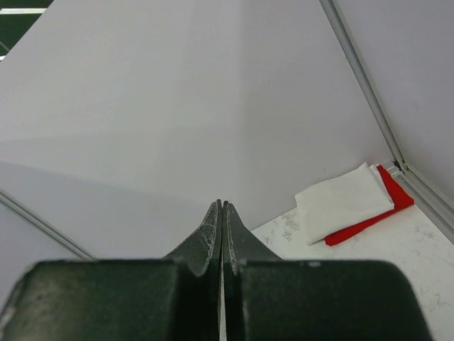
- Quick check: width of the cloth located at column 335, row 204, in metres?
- approx. 0.252 metres
